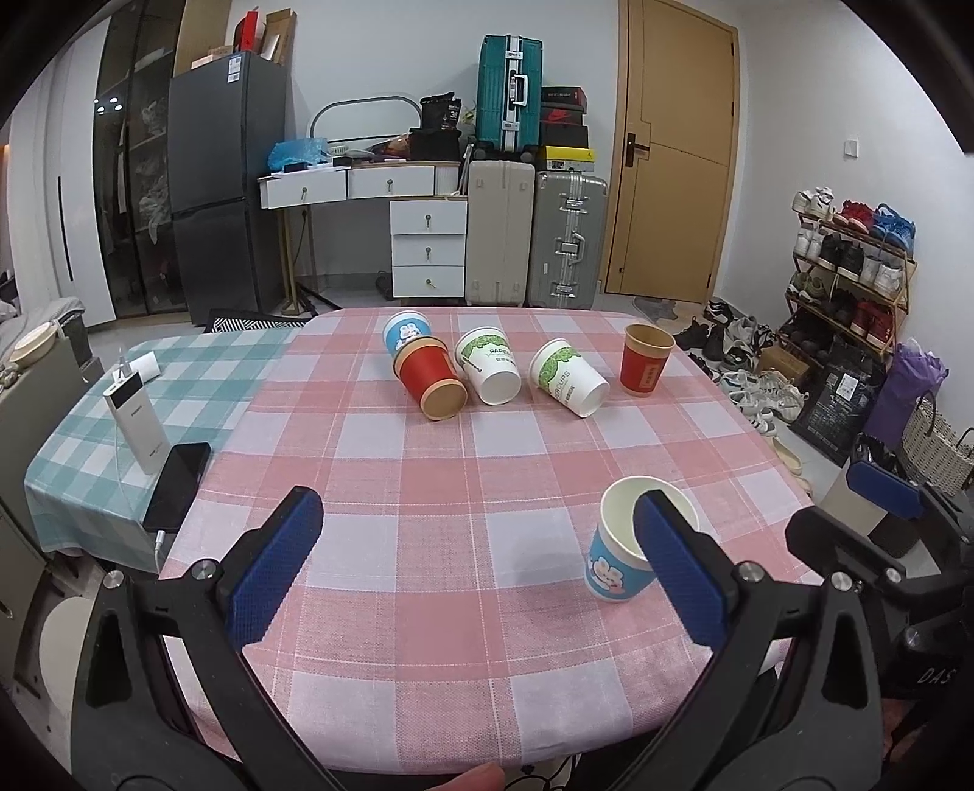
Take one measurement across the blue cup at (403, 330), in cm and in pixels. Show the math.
True size ≈ 6.8 cm
Edges: (384, 342), (426, 317)
Size in the image = √((426 - 384)² + (342 - 317)²) = 49 px
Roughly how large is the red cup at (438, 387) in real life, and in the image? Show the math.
True size ≈ 10.3 cm
Edges: (408, 342), (456, 413)
Size in the image = √((456 - 408)² + (413 - 342)²) = 86 px
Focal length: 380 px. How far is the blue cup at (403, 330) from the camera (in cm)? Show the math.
Distance from the camera = focal length · true size / size in the image = 380 · 6.8 / 49 = 52.7 cm
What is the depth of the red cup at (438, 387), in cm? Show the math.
Distance from the camera = focal length · true size / size in the image = 380 · 10.3 / 86 = 45.5 cm
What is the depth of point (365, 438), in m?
0.400
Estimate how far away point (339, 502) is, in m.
0.322
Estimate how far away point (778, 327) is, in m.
1.916
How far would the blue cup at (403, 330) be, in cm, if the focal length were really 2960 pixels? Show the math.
Distance from the camera = focal length · true size / size in the image = 2960 · 6.8 / 49 = 410.8 cm
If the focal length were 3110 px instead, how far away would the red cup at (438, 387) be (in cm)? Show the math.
Distance from the camera = focal length · true size / size in the image = 3110 · 10.3 / 86 = 372.5 cm
